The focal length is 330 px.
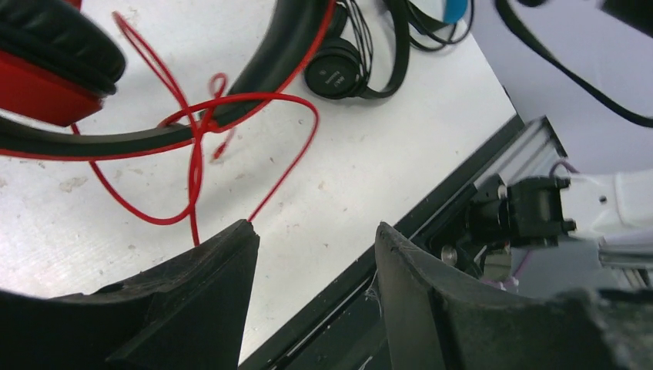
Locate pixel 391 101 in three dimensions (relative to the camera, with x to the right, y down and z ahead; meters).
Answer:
(0.096, -0.126, 0.479)

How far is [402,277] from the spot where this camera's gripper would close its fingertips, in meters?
0.063

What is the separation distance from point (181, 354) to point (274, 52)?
0.436 feet

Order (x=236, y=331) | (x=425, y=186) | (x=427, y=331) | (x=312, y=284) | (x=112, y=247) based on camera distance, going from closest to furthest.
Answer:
1. (x=427, y=331)
2. (x=236, y=331)
3. (x=112, y=247)
4. (x=312, y=284)
5. (x=425, y=186)

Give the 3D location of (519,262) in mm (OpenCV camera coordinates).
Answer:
(315, 118, 534)

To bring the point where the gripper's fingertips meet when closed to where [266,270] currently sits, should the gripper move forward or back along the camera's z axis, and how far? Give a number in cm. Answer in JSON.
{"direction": "forward", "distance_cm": 20.3}

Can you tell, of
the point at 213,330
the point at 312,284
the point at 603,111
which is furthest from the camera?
the point at 603,111

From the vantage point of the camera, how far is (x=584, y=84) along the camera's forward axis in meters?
0.564

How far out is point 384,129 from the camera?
18.22 inches

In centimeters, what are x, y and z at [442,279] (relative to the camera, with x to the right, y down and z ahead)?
(2.9, 2.2, 8.2)

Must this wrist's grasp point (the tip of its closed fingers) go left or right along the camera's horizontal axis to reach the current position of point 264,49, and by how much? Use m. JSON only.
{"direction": "left", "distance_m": 0.024}

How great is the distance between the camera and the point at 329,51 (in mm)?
367

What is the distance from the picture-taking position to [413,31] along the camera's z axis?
526 mm

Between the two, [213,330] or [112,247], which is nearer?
[213,330]

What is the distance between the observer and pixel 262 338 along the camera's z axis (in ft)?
1.109

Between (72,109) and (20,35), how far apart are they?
28mm

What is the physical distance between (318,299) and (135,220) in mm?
203

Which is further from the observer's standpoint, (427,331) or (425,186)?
(425,186)

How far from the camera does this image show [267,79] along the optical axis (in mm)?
157

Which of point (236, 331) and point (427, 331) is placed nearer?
point (427, 331)

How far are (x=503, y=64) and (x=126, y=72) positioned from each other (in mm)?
636

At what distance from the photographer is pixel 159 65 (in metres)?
0.338

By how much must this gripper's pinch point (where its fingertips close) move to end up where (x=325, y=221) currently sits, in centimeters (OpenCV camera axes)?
(0.6, 2.1, 24.6)

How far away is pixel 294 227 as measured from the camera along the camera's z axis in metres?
0.376

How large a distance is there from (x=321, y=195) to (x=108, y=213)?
0.713 ft

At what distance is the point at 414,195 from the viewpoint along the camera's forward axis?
46.4 centimetres

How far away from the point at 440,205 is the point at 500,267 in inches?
5.60
